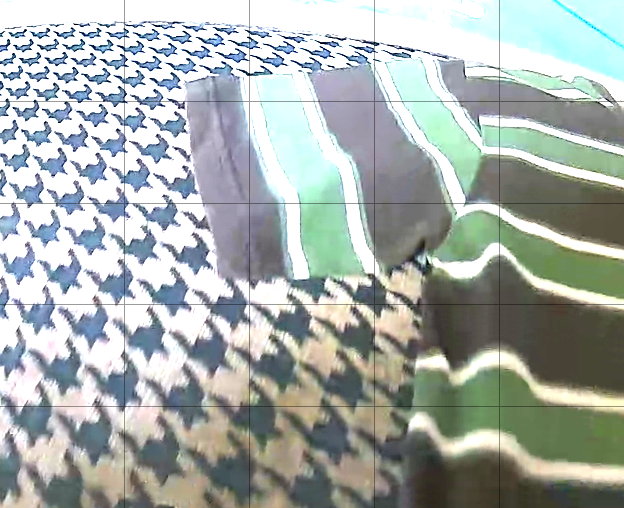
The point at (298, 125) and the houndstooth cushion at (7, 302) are 16.7 cm apart.
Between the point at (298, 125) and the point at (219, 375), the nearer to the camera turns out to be the point at (219, 375).
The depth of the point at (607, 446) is 17.7 cm.
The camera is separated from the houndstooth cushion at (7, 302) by 22.0 cm.
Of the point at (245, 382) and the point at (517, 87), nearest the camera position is the point at (245, 382).
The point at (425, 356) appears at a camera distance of 19.9 cm.
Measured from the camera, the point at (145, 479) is 16.7 cm away.
